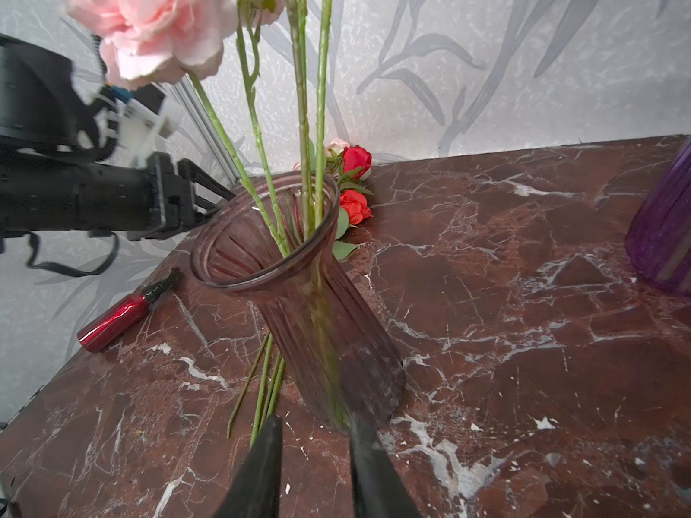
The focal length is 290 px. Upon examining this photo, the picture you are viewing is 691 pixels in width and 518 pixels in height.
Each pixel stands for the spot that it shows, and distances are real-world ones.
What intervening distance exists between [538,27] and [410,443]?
1.679 ft

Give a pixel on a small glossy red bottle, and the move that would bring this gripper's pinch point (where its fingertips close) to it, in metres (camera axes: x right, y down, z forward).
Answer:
[120, 317], offset (-0.391, 0.047, 0.384)

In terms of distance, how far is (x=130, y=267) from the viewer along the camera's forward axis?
0.65 meters

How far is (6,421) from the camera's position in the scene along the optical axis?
48.2 centimetres

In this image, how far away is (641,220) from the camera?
0.985 ft

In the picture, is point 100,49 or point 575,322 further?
point 575,322

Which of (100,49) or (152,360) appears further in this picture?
(152,360)

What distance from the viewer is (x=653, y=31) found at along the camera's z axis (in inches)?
15.56

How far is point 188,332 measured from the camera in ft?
1.47

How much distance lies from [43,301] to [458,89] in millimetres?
861

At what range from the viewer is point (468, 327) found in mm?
326

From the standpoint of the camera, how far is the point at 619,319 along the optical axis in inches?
11.54

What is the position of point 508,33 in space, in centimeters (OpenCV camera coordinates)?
(22.4, -29.6, 44.1)

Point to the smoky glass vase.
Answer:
(302, 278)

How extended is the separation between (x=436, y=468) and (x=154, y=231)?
320 millimetres

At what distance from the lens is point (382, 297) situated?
0.38 meters

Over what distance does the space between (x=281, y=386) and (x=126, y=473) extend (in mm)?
207

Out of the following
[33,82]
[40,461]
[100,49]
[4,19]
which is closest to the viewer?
[100,49]

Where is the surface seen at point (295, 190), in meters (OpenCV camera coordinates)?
(-0.036, -0.045, 0.203)
